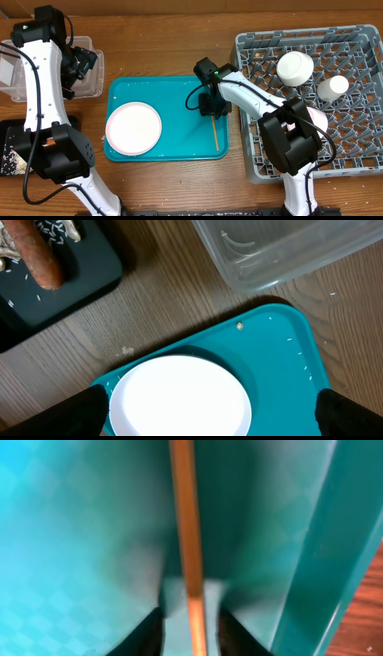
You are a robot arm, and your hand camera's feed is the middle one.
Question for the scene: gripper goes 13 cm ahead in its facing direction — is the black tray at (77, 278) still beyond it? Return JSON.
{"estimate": true}
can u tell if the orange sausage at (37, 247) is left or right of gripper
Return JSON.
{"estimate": "left"}
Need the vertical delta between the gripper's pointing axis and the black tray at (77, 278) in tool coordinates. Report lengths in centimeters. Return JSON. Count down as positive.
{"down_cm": -0.6}
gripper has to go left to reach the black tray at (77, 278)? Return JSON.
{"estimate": true}
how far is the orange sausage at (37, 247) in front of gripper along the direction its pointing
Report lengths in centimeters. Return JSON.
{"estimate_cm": 15.3}
